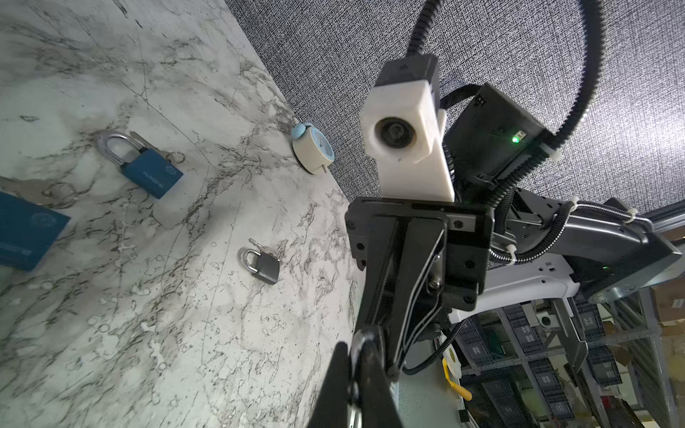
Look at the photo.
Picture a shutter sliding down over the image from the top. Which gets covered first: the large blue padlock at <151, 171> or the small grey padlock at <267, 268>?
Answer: the large blue padlock
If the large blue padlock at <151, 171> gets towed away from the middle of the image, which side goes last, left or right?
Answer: right
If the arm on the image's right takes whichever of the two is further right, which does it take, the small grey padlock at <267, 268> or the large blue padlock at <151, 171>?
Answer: the small grey padlock
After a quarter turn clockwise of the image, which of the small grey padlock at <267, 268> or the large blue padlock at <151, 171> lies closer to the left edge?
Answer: the small grey padlock
